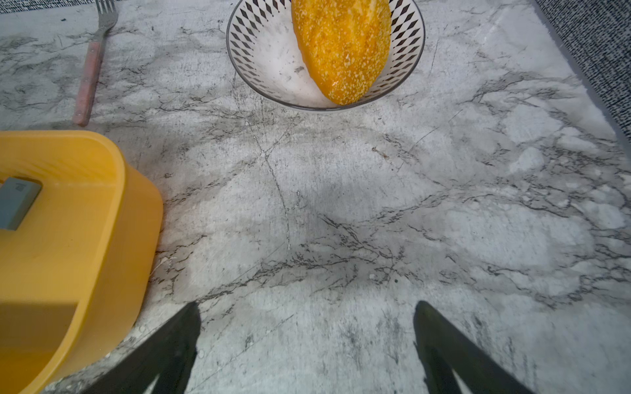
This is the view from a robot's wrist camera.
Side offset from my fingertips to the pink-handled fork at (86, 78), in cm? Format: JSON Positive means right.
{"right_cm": -27.5}
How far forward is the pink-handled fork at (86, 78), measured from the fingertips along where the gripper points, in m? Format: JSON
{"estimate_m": 0.237}
